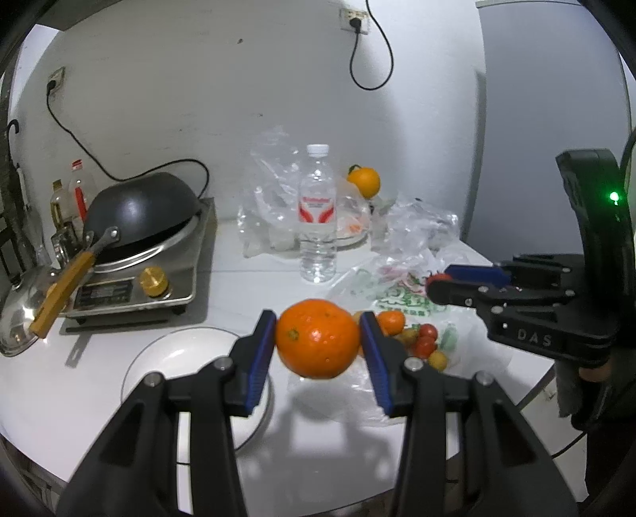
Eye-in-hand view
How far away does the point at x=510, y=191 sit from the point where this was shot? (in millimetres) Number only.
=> 501
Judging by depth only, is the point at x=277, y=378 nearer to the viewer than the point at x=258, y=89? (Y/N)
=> Y
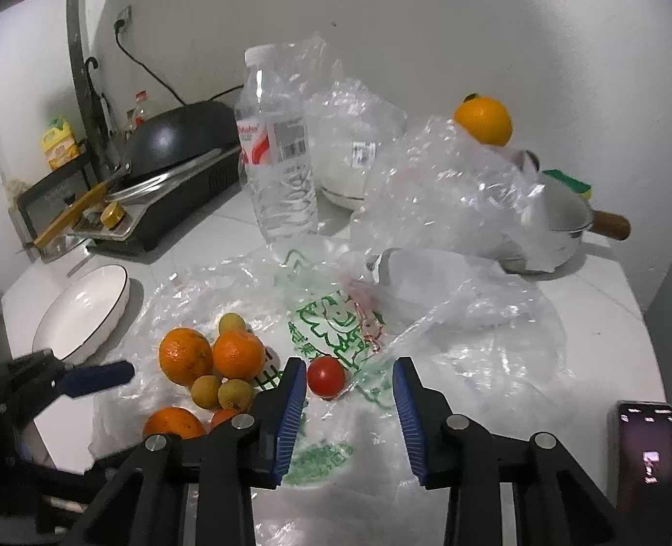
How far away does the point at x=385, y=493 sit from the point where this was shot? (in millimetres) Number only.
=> 130
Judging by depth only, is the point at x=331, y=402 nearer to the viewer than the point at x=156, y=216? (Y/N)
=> Y
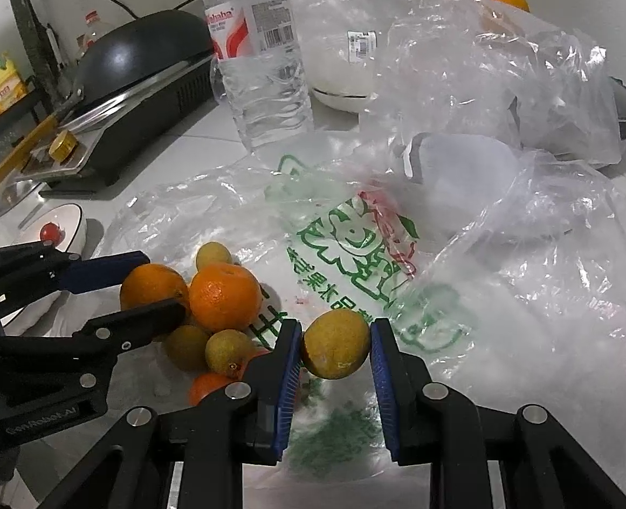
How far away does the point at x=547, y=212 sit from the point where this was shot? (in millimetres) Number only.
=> 134
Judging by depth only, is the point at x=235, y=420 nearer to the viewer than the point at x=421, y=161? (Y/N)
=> Y
